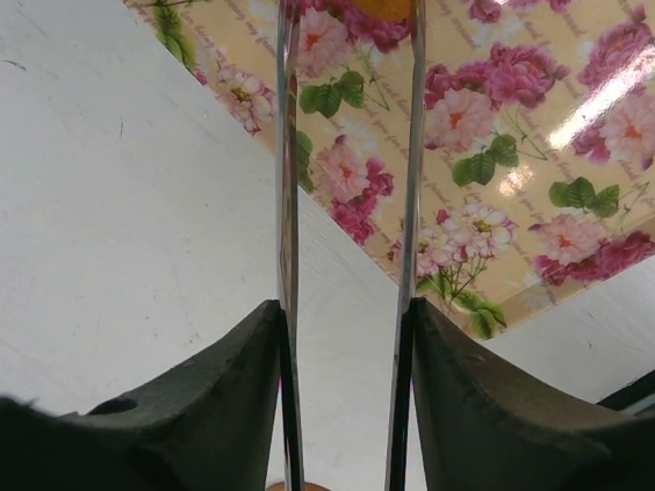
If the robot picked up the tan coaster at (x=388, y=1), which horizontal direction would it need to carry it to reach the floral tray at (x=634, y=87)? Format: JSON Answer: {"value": "right"}
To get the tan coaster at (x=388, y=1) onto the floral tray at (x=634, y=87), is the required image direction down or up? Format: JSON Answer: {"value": "down"}
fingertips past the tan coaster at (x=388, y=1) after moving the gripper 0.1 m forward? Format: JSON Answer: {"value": false}
